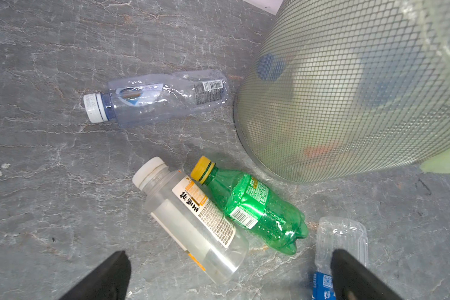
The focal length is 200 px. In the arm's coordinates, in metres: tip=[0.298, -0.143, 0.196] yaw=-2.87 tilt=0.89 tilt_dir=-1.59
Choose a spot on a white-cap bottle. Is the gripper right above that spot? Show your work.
White-cap bottle: pixel (192, 217)
Going straight down, the gripper lands at: (173, 246)
Gap right in the picture: about 0.010 m
Gap up in the picture: about 0.028 m
Picture right, in the arm's axes = (cos(yaw), sin(yaw)) = (cos(-2.87), sin(-2.87)) = (-0.963, -0.268)
Picture up, in the arm's axes = (-sin(yaw), cos(yaw)) = (0.268, -0.963)
Move = gap right * picture right + gap up * picture up = 0.010 * (-0.963, -0.268) + 0.028 * (0.268, -0.963) = (-0.002, -0.030) m
Target = tip + move = (0.298, -0.143) + (-0.002, -0.030) = (0.296, -0.173) m
Length of the move = sqrt((-0.002)^2 + (-0.030)^2) = 0.030 m
Lined up (within 0.02 m)? 0.030 >= 0.02, so no
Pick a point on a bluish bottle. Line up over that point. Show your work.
Bluish bottle: pixel (157, 101)
Going straight down, the gripper lands at: (173, 246)
Gap right in the picture: about -0.040 m
Gap up in the picture: about 0.158 m
Picture right, in the arm's axes = (cos(yaw), sin(yaw)) = (cos(-2.87), sin(-2.87)) = (-0.963, -0.268)
Picture up, in the arm's axes = (-sin(yaw), cos(yaw)) = (0.268, -0.963)
Move = gap right * picture right + gap up * picture up = -0.040 * (-0.963, -0.268) + 0.158 * (0.268, -0.963) = (0.081, -0.141) m
Target = tip + move = (0.298, -0.143) + (0.081, -0.141) = (0.379, -0.284) m
Length of the move = sqrt(0.081^2 + (-0.141)^2) = 0.163 m
Lined up to begin with (within 0.02 m)? 0.163 >= 0.02, so no
